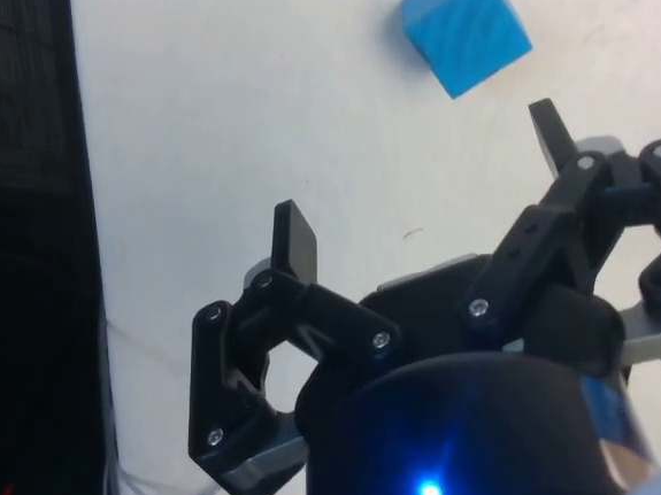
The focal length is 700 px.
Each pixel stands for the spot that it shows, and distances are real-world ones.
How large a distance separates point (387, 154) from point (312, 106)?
0.060 metres

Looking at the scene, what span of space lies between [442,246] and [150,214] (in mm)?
214

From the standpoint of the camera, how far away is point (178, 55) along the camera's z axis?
0.440 meters

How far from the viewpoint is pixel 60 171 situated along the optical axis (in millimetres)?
1436

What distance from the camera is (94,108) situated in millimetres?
466

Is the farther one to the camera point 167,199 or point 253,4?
point 167,199

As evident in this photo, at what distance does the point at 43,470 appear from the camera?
959mm

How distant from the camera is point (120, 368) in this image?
611 millimetres

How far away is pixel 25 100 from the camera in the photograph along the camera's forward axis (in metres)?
1.357

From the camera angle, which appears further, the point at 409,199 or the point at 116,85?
the point at 409,199

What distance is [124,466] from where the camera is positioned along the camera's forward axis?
696 millimetres

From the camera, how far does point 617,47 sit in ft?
1.365

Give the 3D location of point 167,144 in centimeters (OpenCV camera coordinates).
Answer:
(-11.0, -7.0, 47.7)

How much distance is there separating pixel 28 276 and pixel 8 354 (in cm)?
23.8

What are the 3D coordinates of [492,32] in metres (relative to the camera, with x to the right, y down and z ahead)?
(0.084, -0.111, 0.366)

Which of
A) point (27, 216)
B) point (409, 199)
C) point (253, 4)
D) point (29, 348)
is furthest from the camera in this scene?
point (27, 216)

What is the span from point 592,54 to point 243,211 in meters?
0.250
